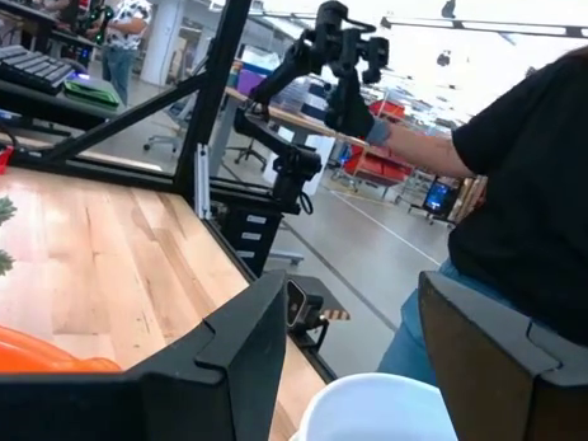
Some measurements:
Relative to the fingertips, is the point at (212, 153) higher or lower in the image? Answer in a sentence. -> The point at (212, 153) is higher in the image.
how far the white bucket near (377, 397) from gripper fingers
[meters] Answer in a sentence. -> The separation between the fingertips and the white bucket near (377, 397) measures 0.164 m.
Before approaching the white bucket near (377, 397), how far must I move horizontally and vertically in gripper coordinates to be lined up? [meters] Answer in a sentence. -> The alignment correction needed for the white bucket near (377, 397) in the end effector's frame is 0.026 m right and 0.130 m down.
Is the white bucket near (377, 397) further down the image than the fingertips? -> Yes.
